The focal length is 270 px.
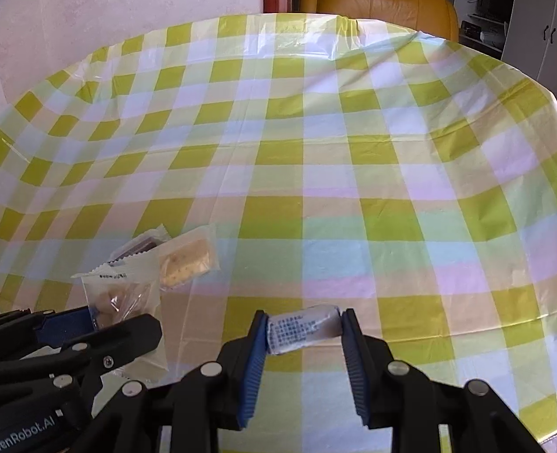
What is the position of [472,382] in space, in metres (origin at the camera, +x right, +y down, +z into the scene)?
(0.058, 0.046, 0.056)

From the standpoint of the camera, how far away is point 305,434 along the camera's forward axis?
0.425ft

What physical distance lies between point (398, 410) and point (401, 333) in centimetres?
12.9

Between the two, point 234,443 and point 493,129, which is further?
point 493,129

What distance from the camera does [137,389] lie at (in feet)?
0.213

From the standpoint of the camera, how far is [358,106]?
36.3 cm

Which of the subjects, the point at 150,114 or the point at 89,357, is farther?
the point at 150,114

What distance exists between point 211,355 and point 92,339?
98 millimetres

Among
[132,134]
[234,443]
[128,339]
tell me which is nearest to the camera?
[128,339]

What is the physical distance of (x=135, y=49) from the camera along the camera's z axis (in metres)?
0.432

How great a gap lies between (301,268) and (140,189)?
0.734 ft

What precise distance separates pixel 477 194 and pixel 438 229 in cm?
7.5

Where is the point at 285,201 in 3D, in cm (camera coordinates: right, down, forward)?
(0.7, -2.5, 26.8)

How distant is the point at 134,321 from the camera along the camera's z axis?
0.362ft

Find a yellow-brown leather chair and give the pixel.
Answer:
[377,1]

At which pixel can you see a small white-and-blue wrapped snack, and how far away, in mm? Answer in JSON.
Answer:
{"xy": [302, 328], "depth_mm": 109}

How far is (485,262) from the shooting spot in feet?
0.658

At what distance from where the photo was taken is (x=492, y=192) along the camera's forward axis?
0.734 ft

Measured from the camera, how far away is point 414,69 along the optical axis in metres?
0.362
